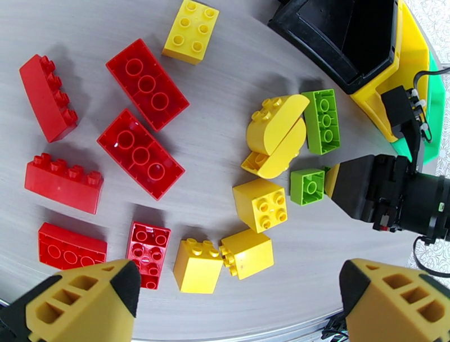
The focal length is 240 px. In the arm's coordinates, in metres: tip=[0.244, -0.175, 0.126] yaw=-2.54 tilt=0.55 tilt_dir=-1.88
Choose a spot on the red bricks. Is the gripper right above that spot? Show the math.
Red bricks: pixel (140, 154)
Going straight down, the gripper lands at: (172, 203)
Error right in the image ≈ -0.028 m
Error up in the image ≈ 0.044 m
Image right, in the arm's axes = (cos(yaw), sin(yaw)) = (cos(-2.54), sin(-2.54)) = (-0.824, -0.566)
Image up, in the arm's axes = (-sin(yaw), cos(yaw)) = (0.566, -0.824)
Move = error right × image right + error up × image up = -0.028 × (-0.824, -0.566) + 0.044 × (0.566, -0.824) = (0.048, -0.020) m
New position = tip + move = (0.244, -0.175) + (0.048, -0.020) = (0.292, -0.195) m
Length of the move = √(0.048² + (-0.020)²) = 0.052 m
Lined up (within 0.02 m)? 0.052 ≥ 0.02, so no
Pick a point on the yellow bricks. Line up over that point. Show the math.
Yellow bricks: pixel (260, 204)
Going straight down, the gripper lands at: (172, 203)
Error right in the image ≈ 0.061 m
Error up in the image ≈ 0.003 m
Image right, in the arm's axes = (cos(yaw), sin(yaw)) = (cos(-2.54), sin(-2.54)) = (-0.824, -0.566)
Image up, in the arm's axes = (-sin(yaw), cos(yaw)) = (0.566, -0.824)
Move = error right × image right + error up × image up = 0.061 × (-0.824, -0.566) + 0.003 × (0.566, -0.824) = (-0.049, -0.037) m
New position = tip + move = (0.244, -0.175) + (-0.049, -0.037) = (0.195, -0.212) m
Length of the move = √((-0.049)² + (-0.037)²) = 0.061 m
Already lined up (within 0.02 m)? 0.061 ≥ 0.02, so no
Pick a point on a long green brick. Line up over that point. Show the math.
Long green brick: pixel (320, 121)
Going straight down, the gripper lands at: (172, 203)
Error right in the image ≈ 0.142 m
Error up in the image ≈ 0.072 m
Image right, in the arm's axes = (cos(yaw), sin(yaw)) = (cos(-2.54), sin(-2.54)) = (-0.824, -0.566)
Image up, in the arm's axes = (-sin(yaw), cos(yaw)) = (0.566, -0.824)
Move = error right × image right + error up × image up = 0.142 × (-0.824, -0.566) + 0.072 × (0.566, -0.824) = (-0.076, -0.140) m
New position = tip + move = (0.244, -0.175) + (-0.076, -0.140) = (0.168, -0.315) m
Length of the move = √((-0.076)² + (-0.140)²) = 0.159 m
Already lined up (within 0.02 m)? 0.159 ≥ 0.02, so no
